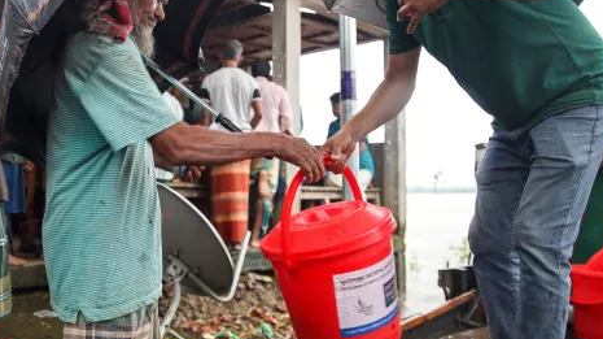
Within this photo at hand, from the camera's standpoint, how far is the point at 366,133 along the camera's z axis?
106 inches

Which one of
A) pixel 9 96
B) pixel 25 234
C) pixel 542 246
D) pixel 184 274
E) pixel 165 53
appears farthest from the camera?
pixel 25 234

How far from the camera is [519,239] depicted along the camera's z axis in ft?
7.19

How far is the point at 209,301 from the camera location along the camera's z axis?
5.80 meters

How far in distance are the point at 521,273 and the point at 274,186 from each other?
4.82 metres

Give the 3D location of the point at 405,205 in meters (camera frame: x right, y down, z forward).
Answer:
(1.70, 0.60, 9.85)

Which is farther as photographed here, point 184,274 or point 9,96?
point 184,274

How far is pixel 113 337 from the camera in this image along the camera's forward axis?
1.72 m

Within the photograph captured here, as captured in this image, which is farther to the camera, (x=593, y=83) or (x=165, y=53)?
(x=165, y=53)

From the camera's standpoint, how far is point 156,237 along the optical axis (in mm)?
1869

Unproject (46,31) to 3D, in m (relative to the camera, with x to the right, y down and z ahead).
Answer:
(-0.83, -0.44, 1.83)

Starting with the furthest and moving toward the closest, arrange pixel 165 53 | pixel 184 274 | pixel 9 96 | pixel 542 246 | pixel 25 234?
pixel 25 234
pixel 184 274
pixel 165 53
pixel 542 246
pixel 9 96

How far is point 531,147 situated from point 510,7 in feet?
1.83

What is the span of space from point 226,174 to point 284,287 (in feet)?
13.6

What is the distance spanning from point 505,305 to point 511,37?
114 cm

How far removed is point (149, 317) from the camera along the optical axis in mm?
1864

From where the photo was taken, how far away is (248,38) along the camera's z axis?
11.0 m

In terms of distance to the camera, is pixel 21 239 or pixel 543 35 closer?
pixel 543 35

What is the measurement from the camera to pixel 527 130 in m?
2.35

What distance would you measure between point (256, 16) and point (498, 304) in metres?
7.89

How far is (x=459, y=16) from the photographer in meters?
2.27

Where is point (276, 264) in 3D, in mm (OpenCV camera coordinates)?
(-87, 327, 2034)

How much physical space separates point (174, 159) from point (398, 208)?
326 inches
